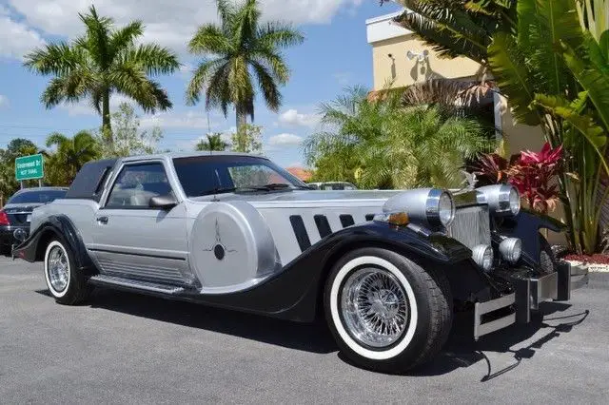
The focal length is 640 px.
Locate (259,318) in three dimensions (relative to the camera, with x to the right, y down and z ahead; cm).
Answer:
(-42, 109, 598)

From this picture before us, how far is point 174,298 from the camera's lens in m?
5.48

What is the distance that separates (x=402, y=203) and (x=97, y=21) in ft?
74.5

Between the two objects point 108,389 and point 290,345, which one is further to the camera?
point 290,345

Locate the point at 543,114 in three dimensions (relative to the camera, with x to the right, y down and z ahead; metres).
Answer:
(3.58, -1.32, 9.53)

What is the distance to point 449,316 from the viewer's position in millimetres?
4016

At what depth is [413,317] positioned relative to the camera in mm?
4035

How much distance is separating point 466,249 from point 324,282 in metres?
1.05

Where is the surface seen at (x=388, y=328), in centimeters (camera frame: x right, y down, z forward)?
(56, 85, 427)

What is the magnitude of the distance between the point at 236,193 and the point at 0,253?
9.19 meters

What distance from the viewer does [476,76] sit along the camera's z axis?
1348 centimetres

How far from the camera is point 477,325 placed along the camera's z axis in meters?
3.96

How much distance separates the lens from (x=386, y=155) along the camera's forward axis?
40.4 feet

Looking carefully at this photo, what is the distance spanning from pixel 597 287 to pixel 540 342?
2855 millimetres

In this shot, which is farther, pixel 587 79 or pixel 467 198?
pixel 587 79

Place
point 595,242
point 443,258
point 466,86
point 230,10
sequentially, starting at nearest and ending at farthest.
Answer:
point 443,258
point 595,242
point 466,86
point 230,10

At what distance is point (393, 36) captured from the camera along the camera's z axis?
15.5 metres

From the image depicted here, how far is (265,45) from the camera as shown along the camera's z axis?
2459cm

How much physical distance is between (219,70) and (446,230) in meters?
21.0

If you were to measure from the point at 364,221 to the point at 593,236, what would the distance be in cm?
601

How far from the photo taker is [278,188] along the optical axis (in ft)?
20.0

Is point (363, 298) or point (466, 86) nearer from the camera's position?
point (363, 298)

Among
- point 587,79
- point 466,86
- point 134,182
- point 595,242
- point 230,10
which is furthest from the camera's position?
point 230,10
